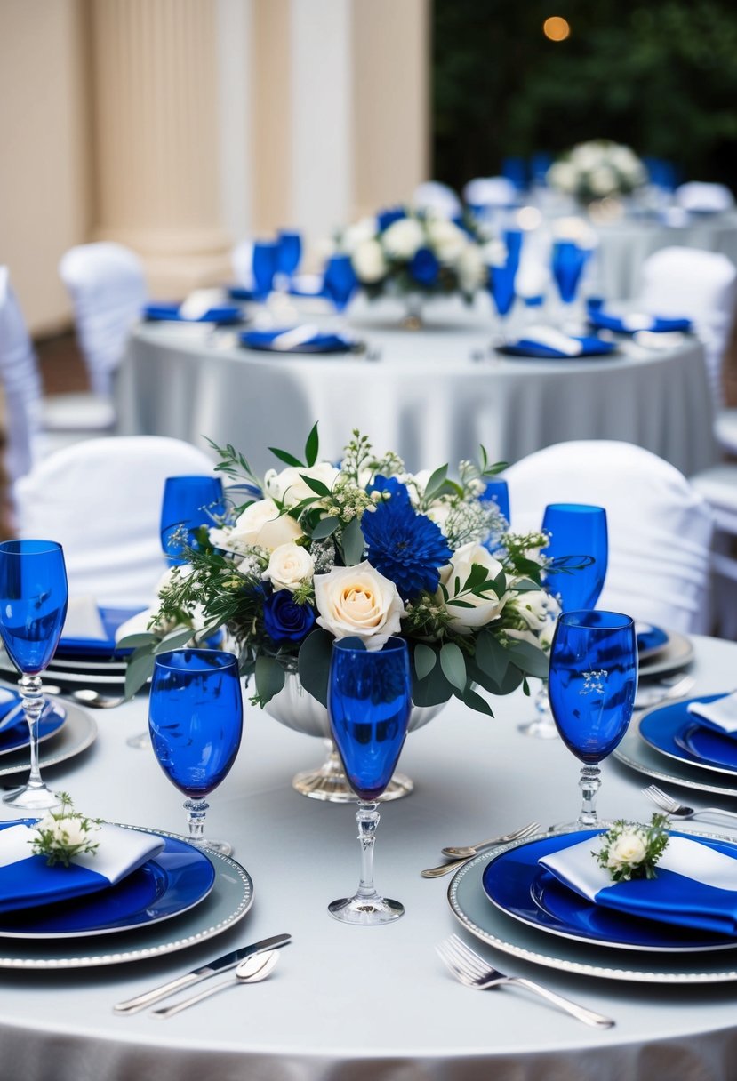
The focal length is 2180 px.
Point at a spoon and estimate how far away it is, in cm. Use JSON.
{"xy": [242, 976], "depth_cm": 165.7}
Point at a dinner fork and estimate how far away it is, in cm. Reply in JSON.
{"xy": [496, 979], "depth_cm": 165.8}
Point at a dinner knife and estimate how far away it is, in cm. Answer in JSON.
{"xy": [199, 974], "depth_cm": 165.2}
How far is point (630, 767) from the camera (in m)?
2.11
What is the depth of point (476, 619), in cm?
191.3
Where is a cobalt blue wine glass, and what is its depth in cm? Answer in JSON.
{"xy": [369, 750], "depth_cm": 168.5}
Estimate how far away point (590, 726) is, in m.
1.84
